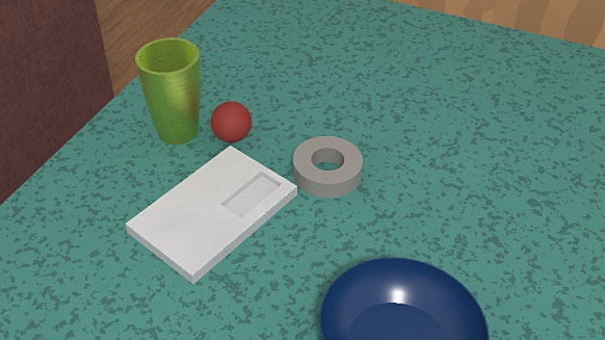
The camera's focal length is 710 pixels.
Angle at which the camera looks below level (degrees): 45
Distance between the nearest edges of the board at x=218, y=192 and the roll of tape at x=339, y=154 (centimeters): 0.9
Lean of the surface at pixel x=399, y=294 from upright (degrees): 52
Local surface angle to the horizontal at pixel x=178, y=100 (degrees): 85
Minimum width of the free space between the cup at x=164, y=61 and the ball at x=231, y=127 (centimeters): 1.3
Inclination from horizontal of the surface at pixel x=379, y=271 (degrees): 63
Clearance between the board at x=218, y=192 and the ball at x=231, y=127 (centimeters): 0.6
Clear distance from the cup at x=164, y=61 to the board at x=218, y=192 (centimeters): 4.4
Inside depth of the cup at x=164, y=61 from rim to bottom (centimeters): 9.6
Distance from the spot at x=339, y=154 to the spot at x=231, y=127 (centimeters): 11.0
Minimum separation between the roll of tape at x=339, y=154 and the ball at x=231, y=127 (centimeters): 5.5
